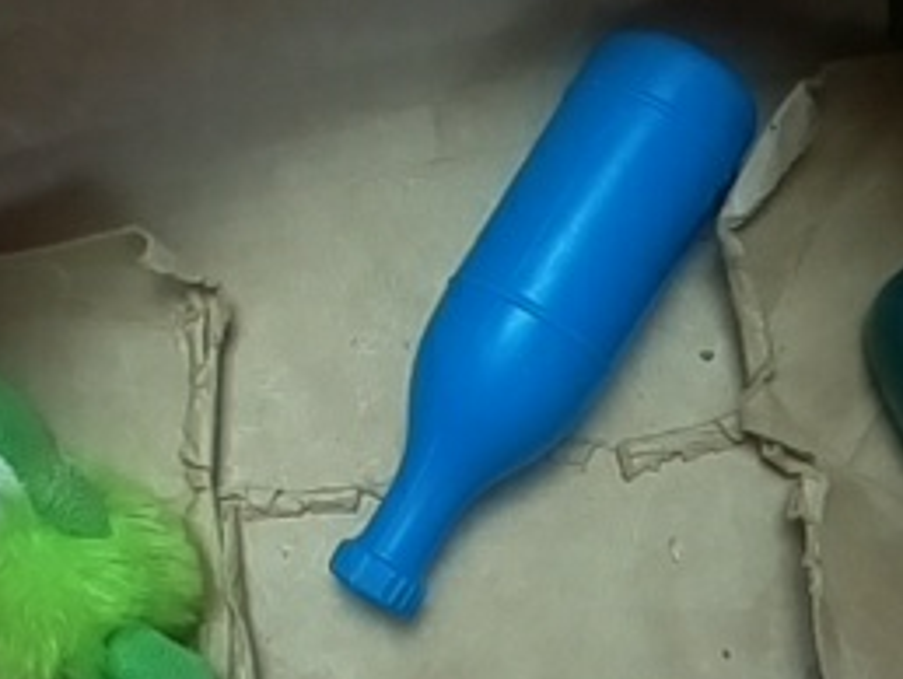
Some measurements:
Would you mind estimating how wide the blue bottle is? No need to be exact.

3 cm

How far do you reckon the blue bottle @ (554, 299) is from the green plush toy @ (40, 565)? No need to be exact.

10 cm

Please, the length of the blue bottle? No need to be exact.

11 cm

From this vantage point, how far off is the blue bottle? No need to be exact.

19 cm

